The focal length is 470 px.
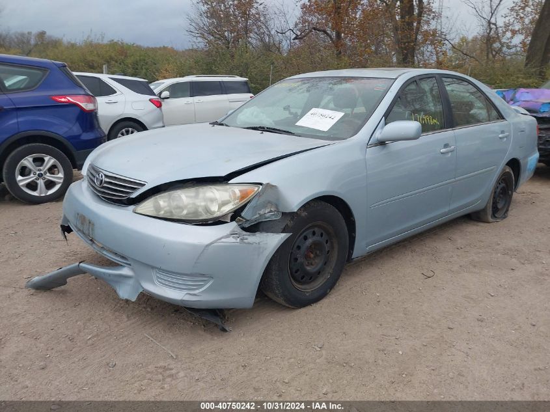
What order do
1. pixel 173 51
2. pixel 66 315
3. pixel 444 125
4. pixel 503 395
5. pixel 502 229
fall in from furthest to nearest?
pixel 173 51
pixel 502 229
pixel 444 125
pixel 66 315
pixel 503 395

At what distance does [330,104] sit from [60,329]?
2527 millimetres

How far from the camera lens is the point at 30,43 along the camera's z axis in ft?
105

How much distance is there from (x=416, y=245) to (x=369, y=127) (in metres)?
1.51

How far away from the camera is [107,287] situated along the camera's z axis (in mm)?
3414

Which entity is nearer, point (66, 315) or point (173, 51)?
point (66, 315)

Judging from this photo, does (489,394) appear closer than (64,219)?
Yes

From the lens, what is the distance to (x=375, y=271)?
12.6ft

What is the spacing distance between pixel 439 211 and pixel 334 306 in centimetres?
154

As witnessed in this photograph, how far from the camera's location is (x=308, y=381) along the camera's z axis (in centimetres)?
245

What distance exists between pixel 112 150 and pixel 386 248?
2.52m

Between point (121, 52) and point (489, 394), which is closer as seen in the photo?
point (489, 394)

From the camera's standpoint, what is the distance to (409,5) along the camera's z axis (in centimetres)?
1758

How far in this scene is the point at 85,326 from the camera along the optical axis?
2.92 meters

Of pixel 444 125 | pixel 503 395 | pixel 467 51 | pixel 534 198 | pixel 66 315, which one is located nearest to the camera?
pixel 503 395

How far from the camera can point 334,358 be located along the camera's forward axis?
2650 mm

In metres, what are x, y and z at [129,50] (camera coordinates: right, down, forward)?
(-8.06, -8.60, 26.12)

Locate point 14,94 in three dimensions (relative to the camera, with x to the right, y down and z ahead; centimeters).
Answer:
(-302, -130, 548)

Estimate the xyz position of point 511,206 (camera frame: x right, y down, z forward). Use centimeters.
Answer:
(297, 1, 593)

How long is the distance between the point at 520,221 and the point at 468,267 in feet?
5.71

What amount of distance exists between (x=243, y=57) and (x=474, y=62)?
8.83 meters

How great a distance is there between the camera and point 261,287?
2.99 m

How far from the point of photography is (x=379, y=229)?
3549 mm
